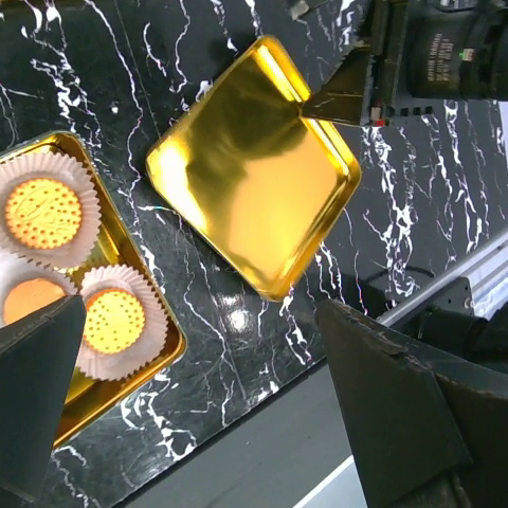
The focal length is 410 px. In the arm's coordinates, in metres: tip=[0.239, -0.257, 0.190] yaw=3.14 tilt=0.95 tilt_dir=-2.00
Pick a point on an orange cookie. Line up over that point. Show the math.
Orange cookie: pixel (114, 320)
Going straight down, the gripper lands at: (91, 278)
Gap right in the picture ≈ 0.019 m
Gap up in the picture ≈ -0.031 m
Picture right, in the arm's axes = (cos(yaw), sin(yaw)) = (cos(3.14), sin(3.14)) = (-1.000, 0.002)
Picture up, in the arm's axes = (-sin(yaw), cos(yaw)) = (-0.002, -1.000)
Move = gap right × picture right + gap up × picture up = 0.019 × (-1.000, 0.002) + (-0.031) × (-0.002, -1.000) = (-0.019, 0.031) m
New position = tip + move = (0.239, -0.257) + (-0.019, 0.031) = (0.220, -0.226) m
Length of the move = √((-0.019)² + 0.031²) = 0.036 m
Already lined up (within 0.02 m)? 0.036 ≥ 0.02, so no
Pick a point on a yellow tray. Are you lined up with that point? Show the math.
Yellow tray: pixel (262, 177)
Going straight down, the gripper lands at: (91, 278)
Gap right in the picture ≈ 0.162 m
Gap up in the picture ≈ 0.086 m
Picture right, in the arm's axes = (cos(yaw), sin(yaw)) = (cos(3.14), sin(3.14)) = (-1.000, 0.002)
Picture up, in the arm's axes = (-sin(yaw), cos(yaw)) = (-0.002, -1.000)
Move = gap right × picture right + gap up × picture up = 0.162 × (-1.000, 0.002) + 0.086 × (-0.002, -1.000) = (-0.162, -0.086) m
New position = tip + move = (0.239, -0.257) + (-0.162, -0.086) = (0.077, -0.343) m
Length of the move = √((-0.162)² + (-0.086)²) = 0.183 m
Lined up (within 0.02 m)? 0.183 ≥ 0.02, so no
